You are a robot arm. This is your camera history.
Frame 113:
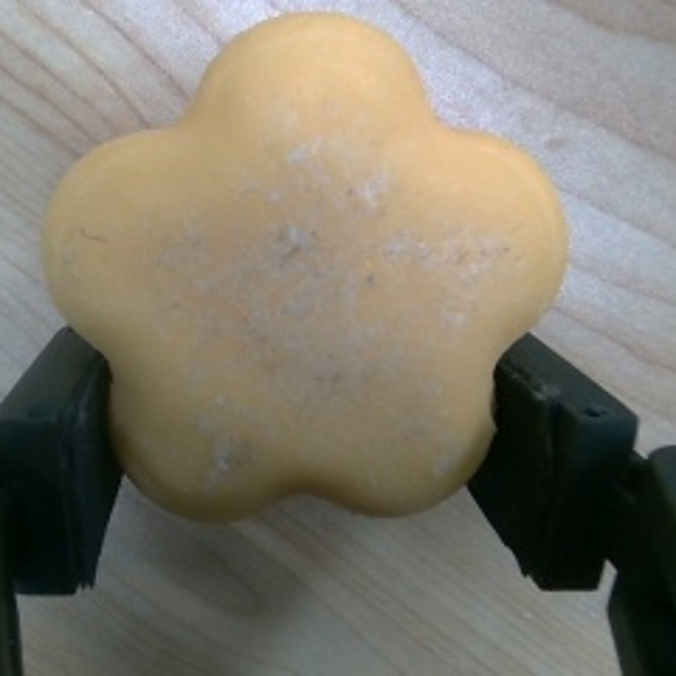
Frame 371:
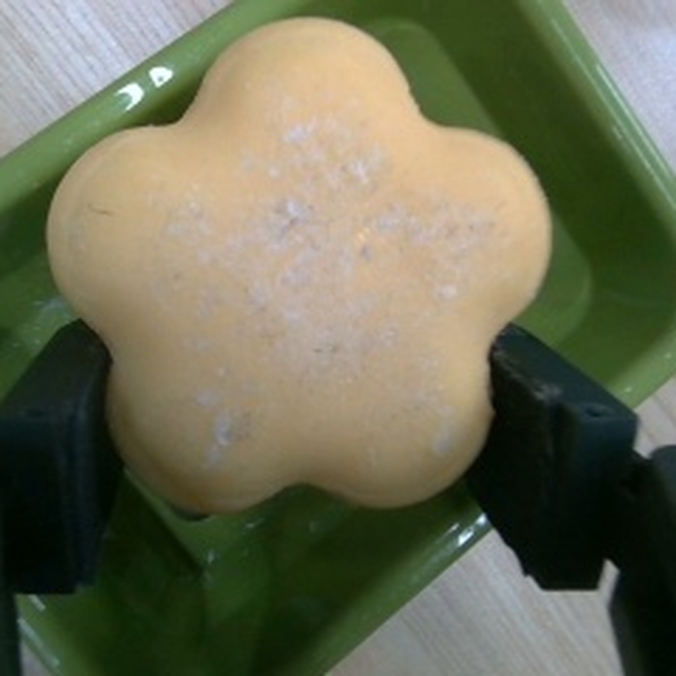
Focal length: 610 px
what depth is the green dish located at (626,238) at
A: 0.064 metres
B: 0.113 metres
B: 0.113 metres
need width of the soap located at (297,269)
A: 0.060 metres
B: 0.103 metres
A: 0.060 metres
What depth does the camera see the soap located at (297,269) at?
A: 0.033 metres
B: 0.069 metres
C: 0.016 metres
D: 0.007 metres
B: 0.069 metres
